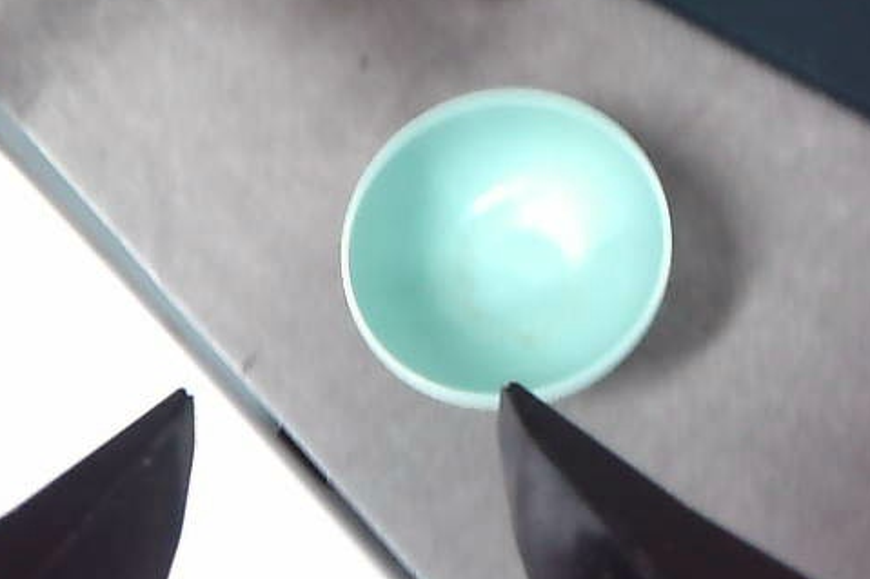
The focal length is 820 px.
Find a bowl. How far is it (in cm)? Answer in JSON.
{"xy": [507, 236], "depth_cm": 34.8}
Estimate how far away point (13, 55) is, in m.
0.501
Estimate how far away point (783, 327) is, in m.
0.307
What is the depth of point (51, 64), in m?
0.487
